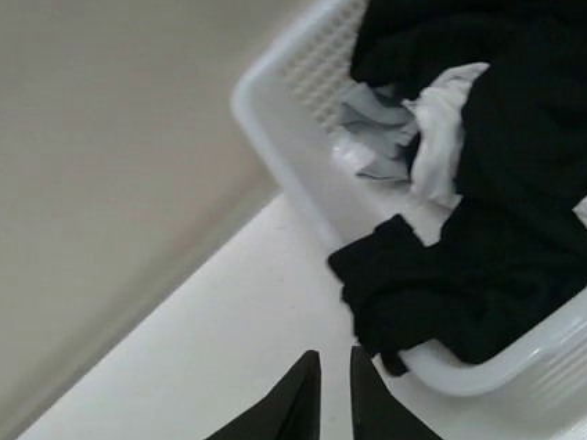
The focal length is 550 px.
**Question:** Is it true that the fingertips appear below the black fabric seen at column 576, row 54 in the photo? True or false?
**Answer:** true

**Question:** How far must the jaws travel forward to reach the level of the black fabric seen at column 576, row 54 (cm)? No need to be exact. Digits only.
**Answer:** 26

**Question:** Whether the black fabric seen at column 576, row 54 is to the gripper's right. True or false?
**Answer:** true

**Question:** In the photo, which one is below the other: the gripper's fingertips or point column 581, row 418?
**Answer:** point column 581, row 418

